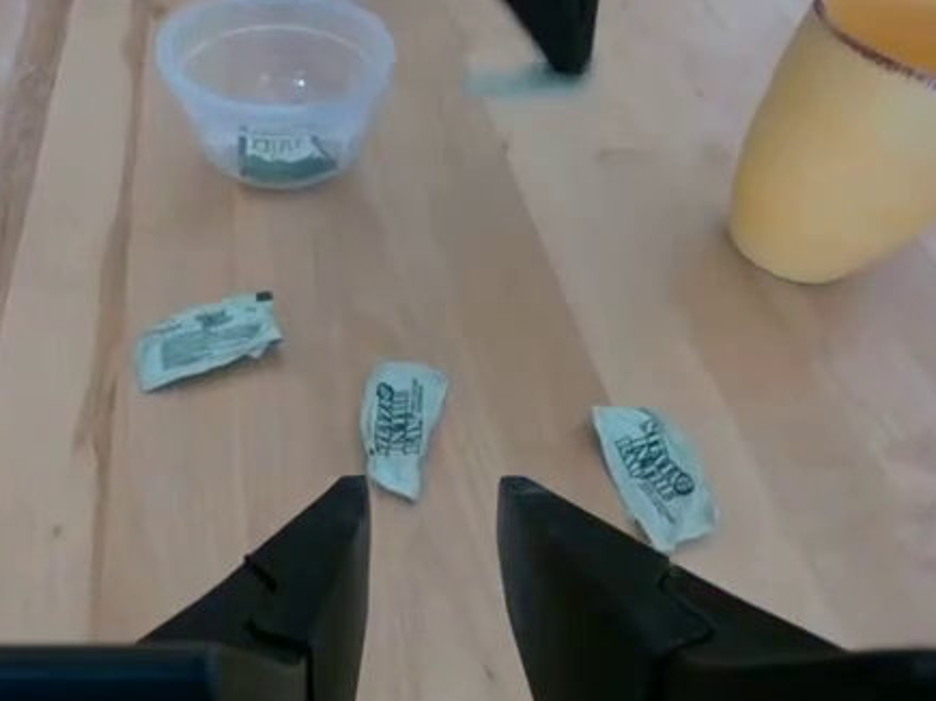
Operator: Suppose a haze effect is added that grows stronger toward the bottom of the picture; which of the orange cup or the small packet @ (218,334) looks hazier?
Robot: The small packet.
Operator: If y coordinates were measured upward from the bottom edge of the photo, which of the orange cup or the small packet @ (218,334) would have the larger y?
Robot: The orange cup.
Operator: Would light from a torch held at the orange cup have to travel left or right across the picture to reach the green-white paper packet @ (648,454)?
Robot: Left.
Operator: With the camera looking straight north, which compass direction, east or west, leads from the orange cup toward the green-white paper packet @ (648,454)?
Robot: West.
